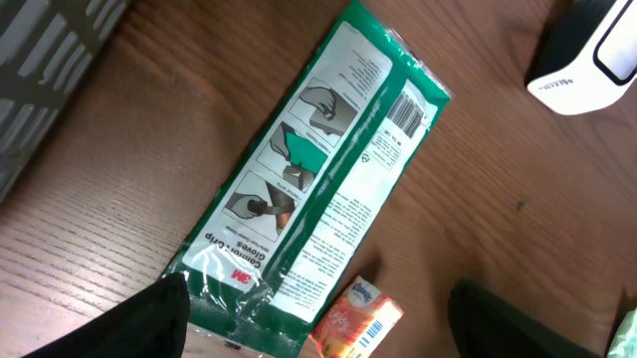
Q1. I need to know which of the spot at <548, 39> and the spot at <340, 66> is farther from the camera.
A1. the spot at <548, 39>

Q2. Where along the depth axis is the spot at <425, 338>, counting from the camera in mm?
A2. ~356 millimeters

Q3. What is the distance between the camera and the spot at <508, 331> in mm?
A3. ~67 millimeters

Q4. Checking: how far is the spot at <172, 301> from my camera right now in mm?
A4. ~86 millimeters

Q5. Give the depth of the spot at <186, 98> relative to the camera. (in mm)
A5. ~247 millimeters

Q6. If I'm looking through this camera, how far away is the spot at <183, 104> in mm?
A6. ~246 millimeters

Q7. What is the distance between the spot at <183, 104> and the spot at <172, 301>, measured point to point in mm?
A7. ~195 millimeters

